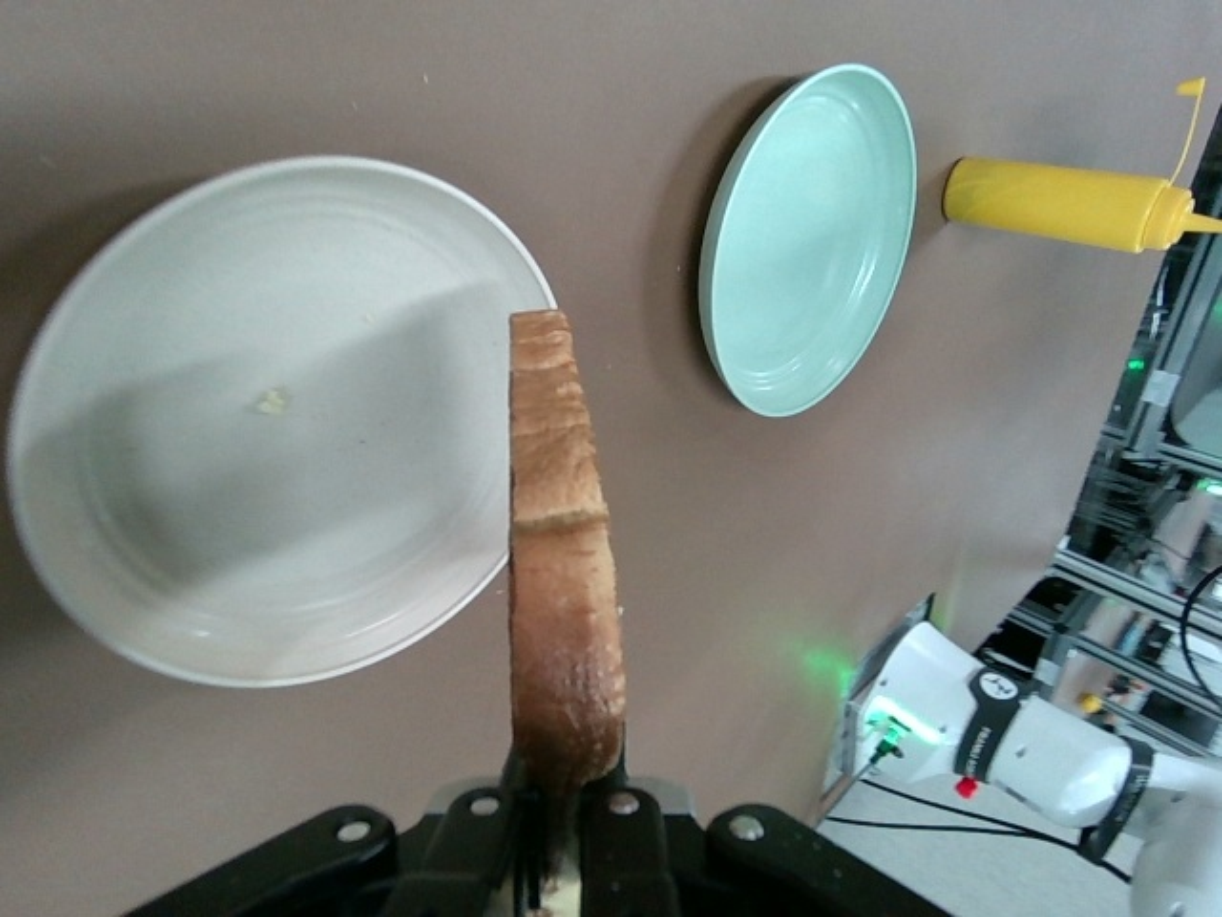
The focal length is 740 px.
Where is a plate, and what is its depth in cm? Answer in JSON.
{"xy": [231, 423], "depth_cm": 25.3}
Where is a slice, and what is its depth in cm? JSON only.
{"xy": [564, 575], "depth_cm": 12.1}
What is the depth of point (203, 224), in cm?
22.2
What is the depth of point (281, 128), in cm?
23.9
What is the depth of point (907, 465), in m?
0.718
